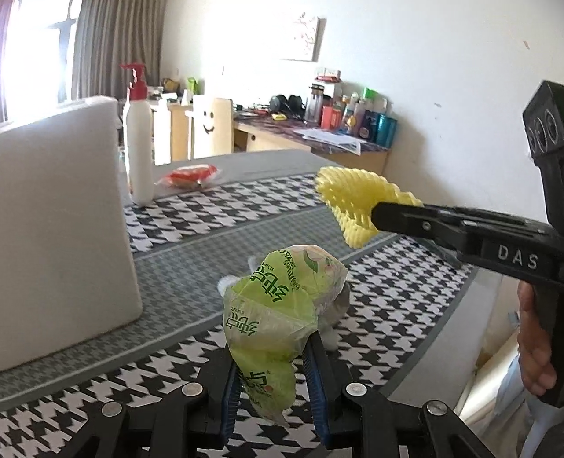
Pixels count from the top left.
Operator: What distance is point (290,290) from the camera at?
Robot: About 10.5 cm
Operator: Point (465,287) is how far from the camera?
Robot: About 29.6 cm
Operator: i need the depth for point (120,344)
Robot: About 16.1 cm
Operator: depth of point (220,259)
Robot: About 26.7 cm
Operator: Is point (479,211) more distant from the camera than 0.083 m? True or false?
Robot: True
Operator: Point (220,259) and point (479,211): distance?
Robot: About 23.7 cm
